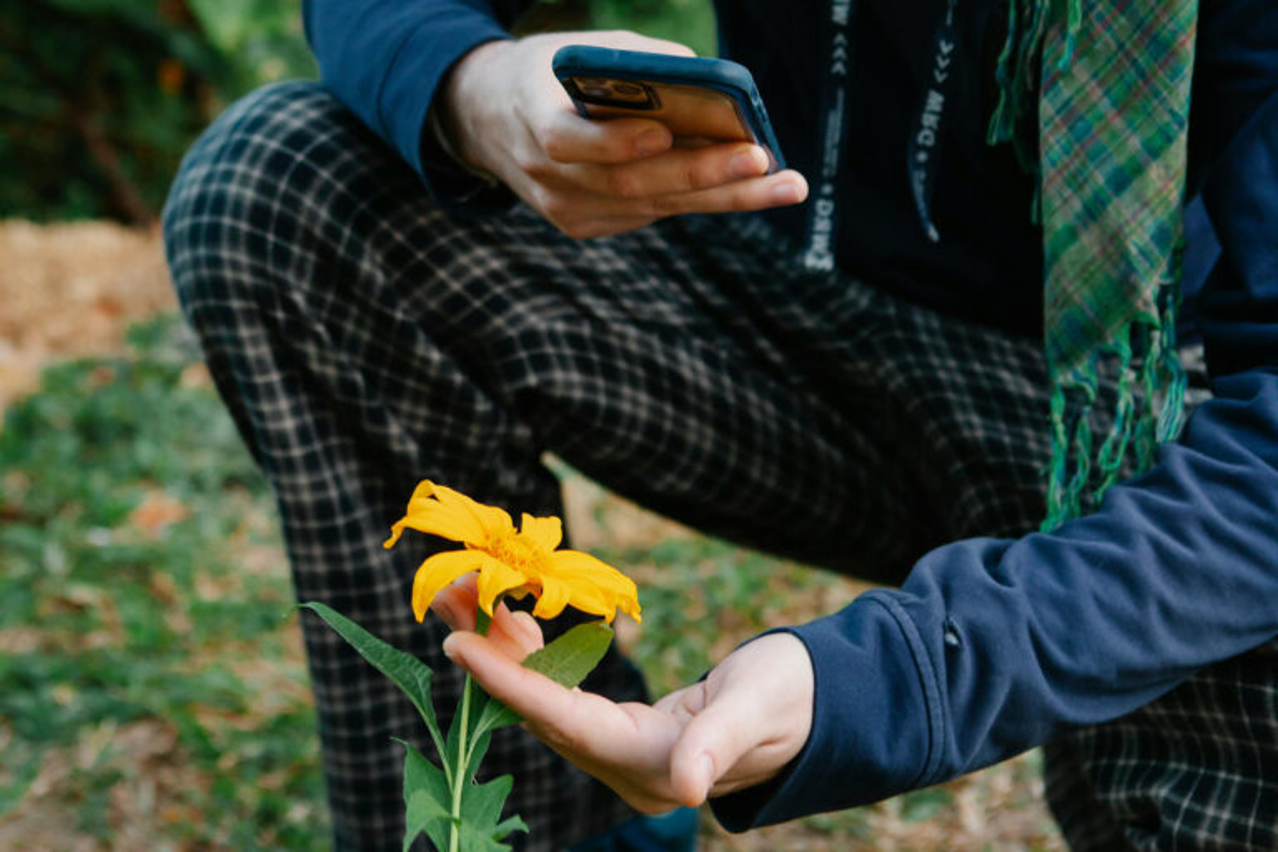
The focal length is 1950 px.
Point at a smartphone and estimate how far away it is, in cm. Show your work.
Pixel: (669, 95)
Edges: (551, 62), (771, 123)
Size in the image = sqrt((771 - 551)**2 + (123 - 62)**2) = 228 px
True size ~ 10.3 cm
Depth = focal length * true size / size in the image = 1950 * 10.3 / 228 = 88.1 cm
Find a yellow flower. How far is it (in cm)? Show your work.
Pixel: (510, 559)
Edges: (396, 523), (636, 603)
Size in the image = sqrt((636 - 396)**2 + (603 - 523)**2) = 253 px
True size ~ 10.2 cm
Depth = focal length * true size / size in the image = 1950 * 10.2 / 253 = 78.6 cm
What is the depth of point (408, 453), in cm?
111.6
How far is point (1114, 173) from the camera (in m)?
0.97
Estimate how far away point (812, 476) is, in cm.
122.7
